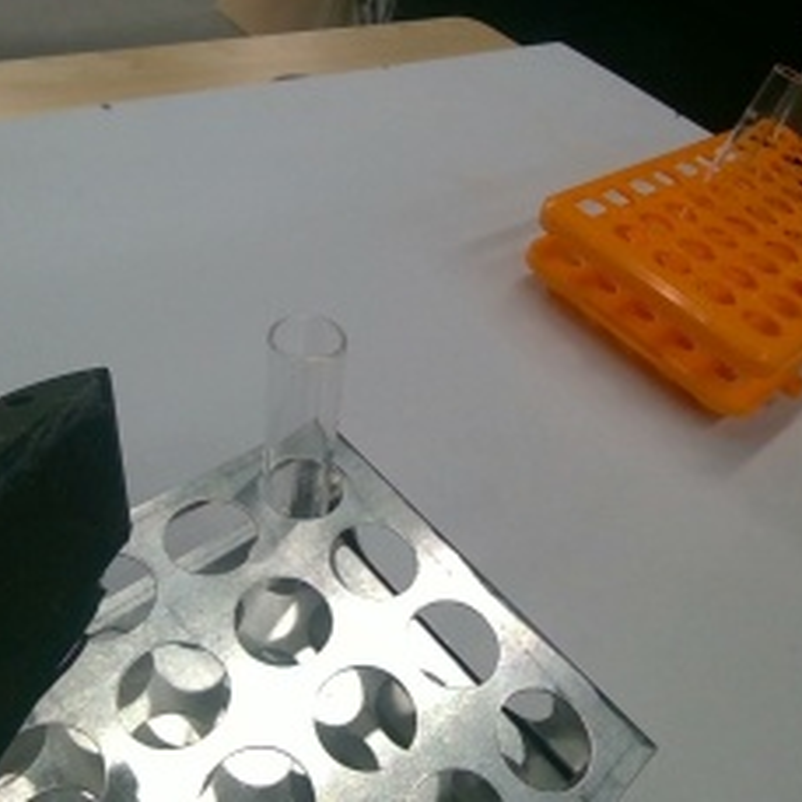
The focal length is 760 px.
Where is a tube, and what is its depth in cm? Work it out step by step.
Position in the image: (306, 337)
Endpoints: (267, 414), (337, 418)
Size in the image = sqrt((337 - 267)**2 + (418 - 414)**2) = 70 px
Actual size ~ 1.4 cm
Depth = focal length * actual size / size in the image = 760 * 1.4 / 70 = 15.2 cm
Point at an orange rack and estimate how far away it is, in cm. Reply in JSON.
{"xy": [709, 253], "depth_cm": 34.2}
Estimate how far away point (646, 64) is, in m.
1.23
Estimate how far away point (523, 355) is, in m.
0.34
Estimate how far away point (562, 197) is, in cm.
34.5
